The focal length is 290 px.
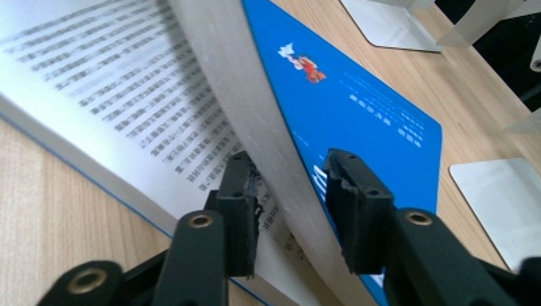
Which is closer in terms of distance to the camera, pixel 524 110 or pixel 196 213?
pixel 196 213

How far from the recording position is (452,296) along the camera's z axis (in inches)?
1.85

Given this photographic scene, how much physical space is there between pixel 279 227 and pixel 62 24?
5.92 inches

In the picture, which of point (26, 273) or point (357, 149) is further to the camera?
point (357, 149)

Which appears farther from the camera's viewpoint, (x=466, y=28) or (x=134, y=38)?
(x=466, y=28)

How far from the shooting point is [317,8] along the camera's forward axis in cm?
29.3

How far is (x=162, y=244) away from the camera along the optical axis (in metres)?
0.124

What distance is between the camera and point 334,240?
94mm

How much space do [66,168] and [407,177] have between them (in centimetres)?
19.7

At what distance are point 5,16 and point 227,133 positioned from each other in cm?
11.7

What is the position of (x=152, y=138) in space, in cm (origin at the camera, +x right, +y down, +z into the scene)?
(-5.6, -0.7, 13.4)

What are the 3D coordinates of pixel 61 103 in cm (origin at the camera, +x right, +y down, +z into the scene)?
(-9.2, -2.2, 12.4)

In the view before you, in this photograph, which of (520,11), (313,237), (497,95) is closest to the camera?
(313,237)

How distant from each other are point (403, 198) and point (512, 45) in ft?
5.649

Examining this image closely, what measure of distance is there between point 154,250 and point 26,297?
0.043 m

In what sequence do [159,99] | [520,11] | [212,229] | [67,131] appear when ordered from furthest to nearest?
[520,11] → [159,99] → [67,131] → [212,229]

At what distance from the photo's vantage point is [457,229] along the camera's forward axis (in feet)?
0.668

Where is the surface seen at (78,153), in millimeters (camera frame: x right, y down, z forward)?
(-81, 0, 119)

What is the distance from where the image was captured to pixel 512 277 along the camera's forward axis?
0.061m

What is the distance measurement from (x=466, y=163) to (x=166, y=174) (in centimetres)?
25.2

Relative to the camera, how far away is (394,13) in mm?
365

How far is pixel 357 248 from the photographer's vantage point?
3.00 inches

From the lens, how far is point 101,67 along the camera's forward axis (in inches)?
5.59
